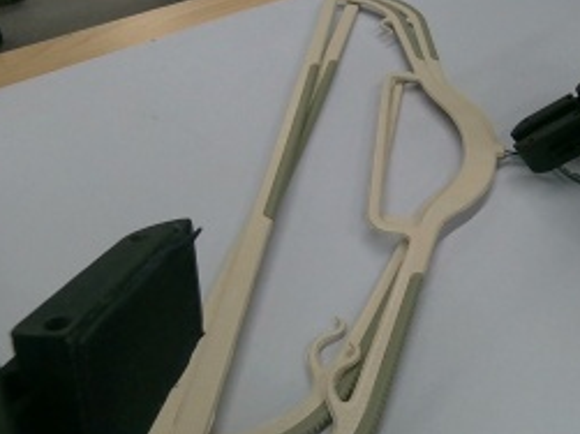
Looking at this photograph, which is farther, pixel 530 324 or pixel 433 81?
pixel 433 81

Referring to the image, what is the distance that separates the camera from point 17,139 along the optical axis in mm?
324

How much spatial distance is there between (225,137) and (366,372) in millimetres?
177

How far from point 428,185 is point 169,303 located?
0.711 feet

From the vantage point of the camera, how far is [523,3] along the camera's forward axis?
17.41 inches

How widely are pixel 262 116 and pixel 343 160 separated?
6.8cm

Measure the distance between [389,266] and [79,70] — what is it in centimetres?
27.4

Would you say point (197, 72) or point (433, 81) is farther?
point (197, 72)

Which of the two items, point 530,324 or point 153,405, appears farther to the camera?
point 530,324

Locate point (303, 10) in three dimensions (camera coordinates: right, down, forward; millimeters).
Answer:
(13, -181, 440)

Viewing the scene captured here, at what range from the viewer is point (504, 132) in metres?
0.308

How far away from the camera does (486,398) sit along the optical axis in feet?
0.623

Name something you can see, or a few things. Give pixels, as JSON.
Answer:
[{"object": "hangers", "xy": [463, 158]}]

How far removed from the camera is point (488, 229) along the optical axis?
0.251m

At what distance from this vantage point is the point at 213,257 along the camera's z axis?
0.819 feet

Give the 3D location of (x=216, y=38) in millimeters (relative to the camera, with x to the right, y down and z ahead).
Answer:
(-57, -142, 407)

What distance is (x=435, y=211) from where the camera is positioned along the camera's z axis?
0.258 metres

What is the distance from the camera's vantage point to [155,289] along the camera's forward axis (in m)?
0.082
